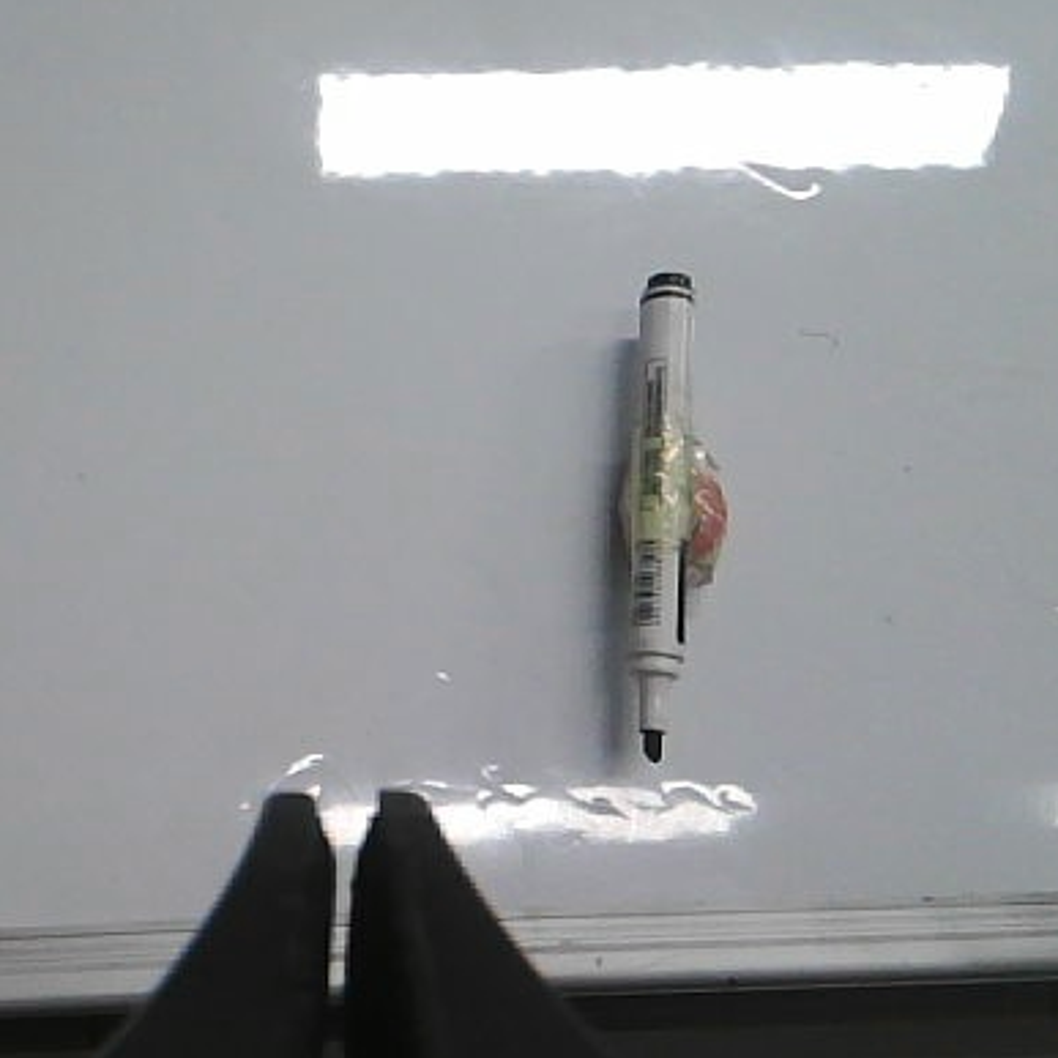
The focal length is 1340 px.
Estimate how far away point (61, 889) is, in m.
0.341
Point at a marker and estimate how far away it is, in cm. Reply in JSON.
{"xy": [657, 490], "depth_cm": 36.1}
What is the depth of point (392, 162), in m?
0.417
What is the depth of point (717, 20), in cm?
44.3
